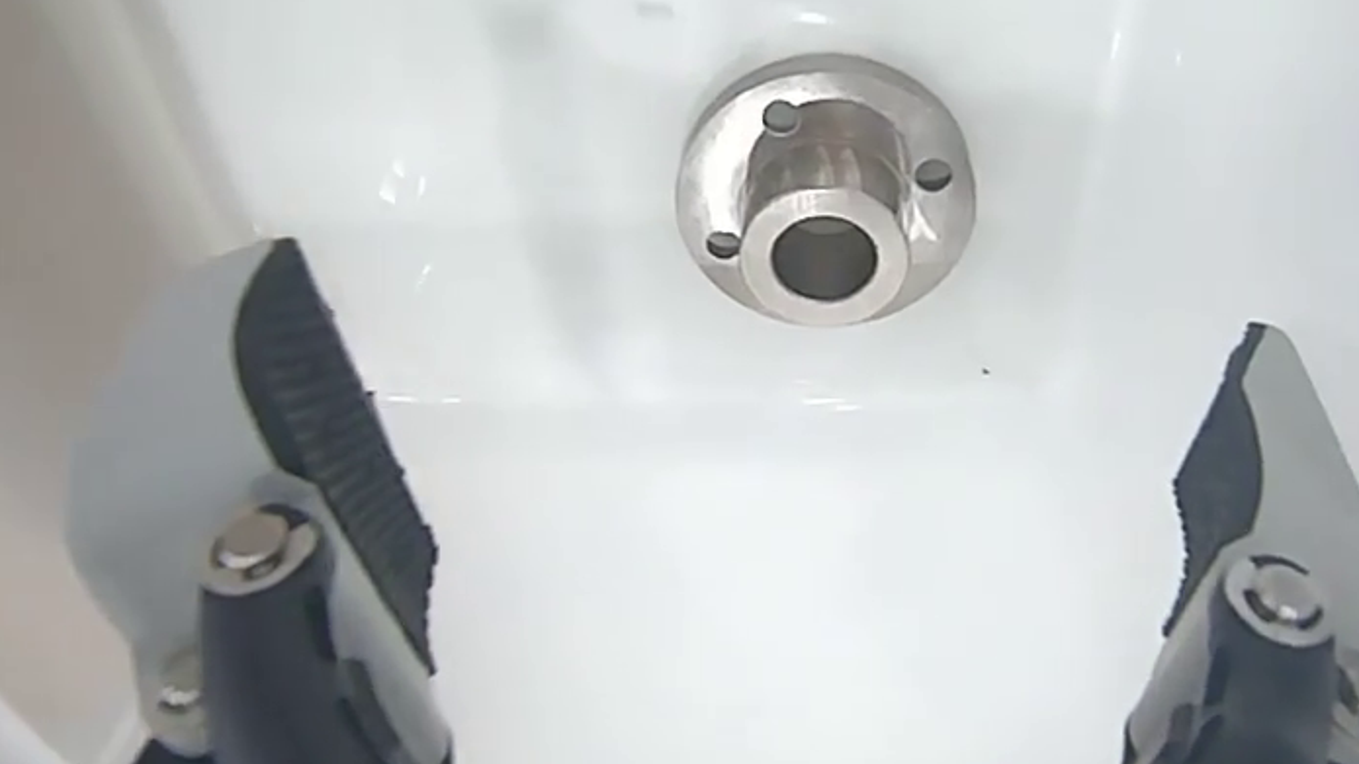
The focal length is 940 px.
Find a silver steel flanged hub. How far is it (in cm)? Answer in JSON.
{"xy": [822, 176], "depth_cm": 15.8}
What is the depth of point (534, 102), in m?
0.174
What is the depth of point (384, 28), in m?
0.166
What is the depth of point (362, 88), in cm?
17.3
